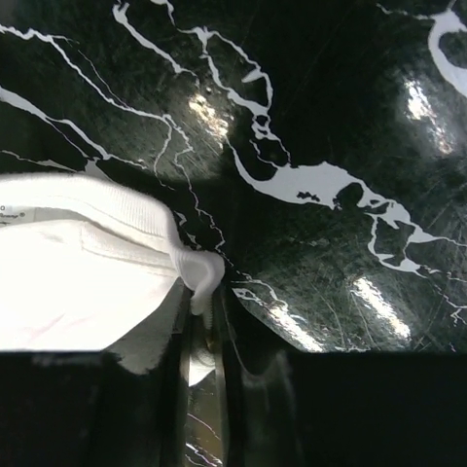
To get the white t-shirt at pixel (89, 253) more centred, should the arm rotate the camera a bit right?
no
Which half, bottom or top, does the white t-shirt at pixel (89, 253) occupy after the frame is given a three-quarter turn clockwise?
bottom
